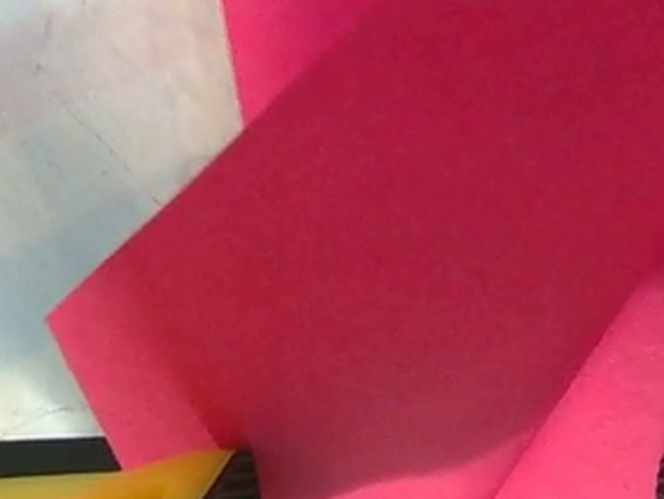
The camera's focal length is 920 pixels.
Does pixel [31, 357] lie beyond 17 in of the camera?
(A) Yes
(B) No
(B)
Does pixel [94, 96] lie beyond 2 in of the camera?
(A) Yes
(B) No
(A)
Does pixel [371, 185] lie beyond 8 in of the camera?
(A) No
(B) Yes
(A)
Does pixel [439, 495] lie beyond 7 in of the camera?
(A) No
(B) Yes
(A)
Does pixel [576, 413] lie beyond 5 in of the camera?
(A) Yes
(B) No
(B)
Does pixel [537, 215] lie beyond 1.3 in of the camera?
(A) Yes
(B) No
(A)
